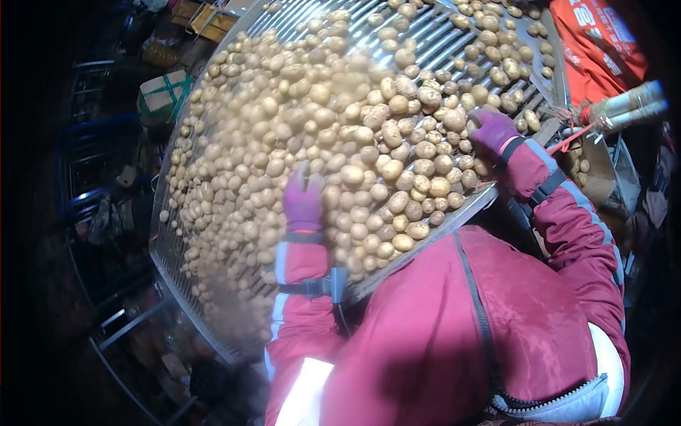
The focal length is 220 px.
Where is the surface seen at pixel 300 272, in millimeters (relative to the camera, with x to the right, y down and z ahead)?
(-90, 93, 360)

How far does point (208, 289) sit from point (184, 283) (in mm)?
342

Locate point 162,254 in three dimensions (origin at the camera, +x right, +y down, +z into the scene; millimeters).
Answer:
(-1230, 234, 992)

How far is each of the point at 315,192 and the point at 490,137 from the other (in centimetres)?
35.2

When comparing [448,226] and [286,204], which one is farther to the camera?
[448,226]

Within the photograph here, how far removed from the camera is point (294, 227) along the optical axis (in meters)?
0.39

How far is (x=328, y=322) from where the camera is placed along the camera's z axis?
13.94 inches

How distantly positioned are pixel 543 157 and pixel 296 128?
523mm

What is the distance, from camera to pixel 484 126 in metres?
0.34

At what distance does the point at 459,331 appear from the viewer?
16.2cm

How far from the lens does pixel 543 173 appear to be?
0.777 ft

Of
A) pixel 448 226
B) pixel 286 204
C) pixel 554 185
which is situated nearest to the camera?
pixel 554 185

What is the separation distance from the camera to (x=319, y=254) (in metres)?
0.38

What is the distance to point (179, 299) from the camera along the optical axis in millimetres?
1010

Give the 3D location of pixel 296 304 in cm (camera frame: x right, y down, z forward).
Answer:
(-9.7, 15.0, 35.1)

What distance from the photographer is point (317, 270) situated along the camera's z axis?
0.37 m

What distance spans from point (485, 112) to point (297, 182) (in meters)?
0.41

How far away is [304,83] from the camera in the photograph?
0.44m

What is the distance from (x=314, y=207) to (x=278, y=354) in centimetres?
26.4

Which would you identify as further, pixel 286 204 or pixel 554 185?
pixel 286 204

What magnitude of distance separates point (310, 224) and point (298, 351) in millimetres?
222

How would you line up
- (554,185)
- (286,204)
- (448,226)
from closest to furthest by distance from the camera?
(554,185) → (286,204) → (448,226)
